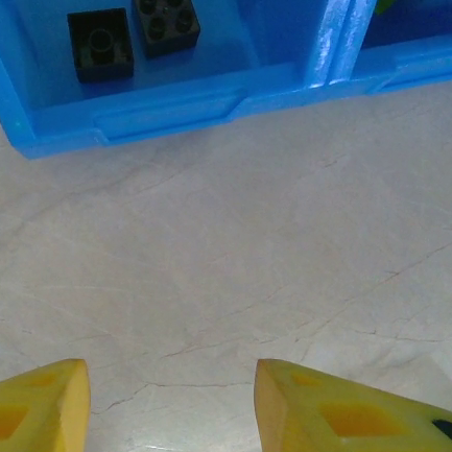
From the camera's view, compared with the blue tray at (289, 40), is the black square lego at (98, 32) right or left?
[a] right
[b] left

[b] left

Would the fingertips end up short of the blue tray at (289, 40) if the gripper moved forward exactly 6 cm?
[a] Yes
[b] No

[a] Yes

